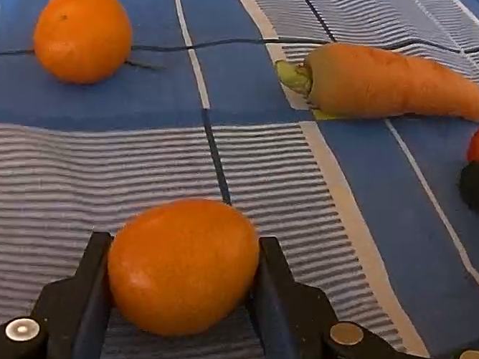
<question>If the orange at (183, 261) shifted slightly right in the frame, would the horizontal distance between the orange at (183, 261) and the carrot shrink?</question>
<answer>yes</answer>
<question>If the carrot were perfectly sharp in this shot, would any blur on the orange at (183, 261) come from it being in front of the focus or behind the focus?</question>
<answer>in front of the focus</answer>
<question>Compared with the left side of the image, does the right side show less or more of the carrot?</question>
<answer>more</answer>
<question>If the orange at (183, 261) were moved to exactly where the carrot is, would it look bigger in the photo?</question>
<answer>no</answer>
<question>If you scatter-plot the objects' pixel coordinates on matplotlib's default y-up axes without inverting them, which of the orange at (183, 261) or the carrot is plotted higher?</question>
<answer>the orange</answer>
<question>If the image is revealed gradually from the bottom up, which of the carrot or the orange at (183, 261) appears first?</question>
<answer>the orange</answer>
